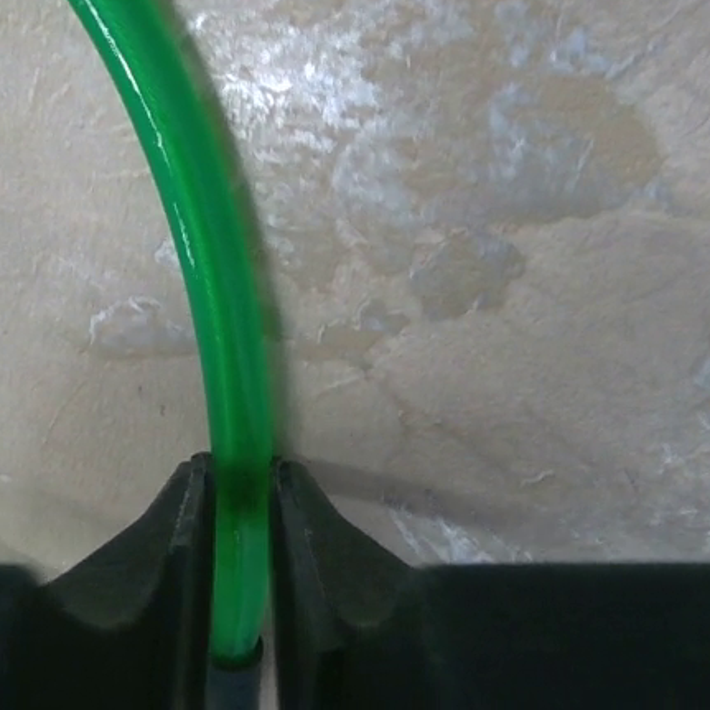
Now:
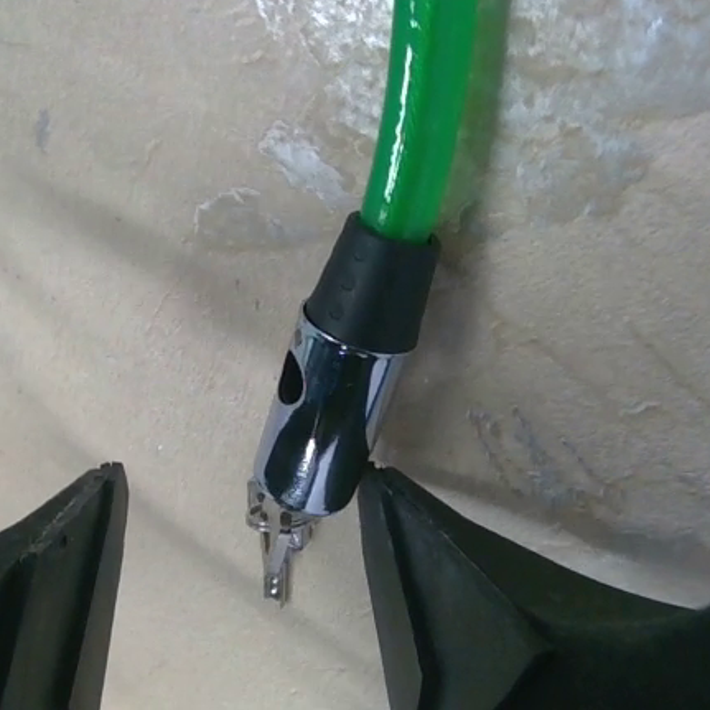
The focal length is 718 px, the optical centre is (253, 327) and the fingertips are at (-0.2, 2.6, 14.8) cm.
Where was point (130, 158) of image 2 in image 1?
[16, 271]
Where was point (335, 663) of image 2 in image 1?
out of view
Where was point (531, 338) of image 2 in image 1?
[435, 422]
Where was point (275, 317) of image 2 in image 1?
[183, 421]
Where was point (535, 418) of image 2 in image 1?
[446, 495]
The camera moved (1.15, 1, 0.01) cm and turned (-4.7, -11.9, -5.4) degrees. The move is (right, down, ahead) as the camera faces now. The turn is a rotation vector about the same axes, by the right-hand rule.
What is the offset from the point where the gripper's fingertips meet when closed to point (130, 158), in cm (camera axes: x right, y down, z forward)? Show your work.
Same point in image 1: (16, 271)
Lens distortion: small
Corrected for the turn = (16, 271) rotated by (4.7, 11.9, 5.4) degrees = (180, 200)
Shift in x = 180 − 130 = 50 px
Pixels from centre = 180 − 253 = -73 px
Depth = (focal length × move right − pixels from centre × move ahead) ÷ shift = (718 × 1.15 − (-73) × 0.01) ÷ 50 = (825.7 − (-0.73)) ÷ 50 = 826.43 ÷ 50 = 16.5 cm
Right of the camera = (x − centre x) × depth ÷ focal length = (130 − 253) × 16.5 ÷ 718 = -2.8 cm
Down from the camera = (y − centre y) × depth ÷ focal length = (158 − 327) × 16.5 ÷ 718 = -3.9 cm
Offset = (right, down, depth) − fingertips = (-2.8, -3.9, 16.5) − (-0.2, 2.6, 14.8) = (-2.6, -6.5, 1.7) cm
Is that point where the fingertips would close? no
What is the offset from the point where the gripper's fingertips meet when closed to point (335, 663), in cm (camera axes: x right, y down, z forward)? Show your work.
Same point in image 1: out of view, so can't triangulate
Depth ≈ 19.4 cm
Right of the camera = (x − centre x) × depth ÷ focal length = (335 − 253) × 19.4 ÷ 718 = 2.2 cm
Down from the camera = (y − centre y) × depth ÷ focal length = (663 − 327) × 19.4 ÷ 718 = 9.1 cm
Offset = (right, down, depth) − fingertips = (2.2, 9.1, 19.4) − (-0.2, 2.6, 14.8) = (2.4, 6.5, 4.6) cm
Is that point where the fingertips would close? no
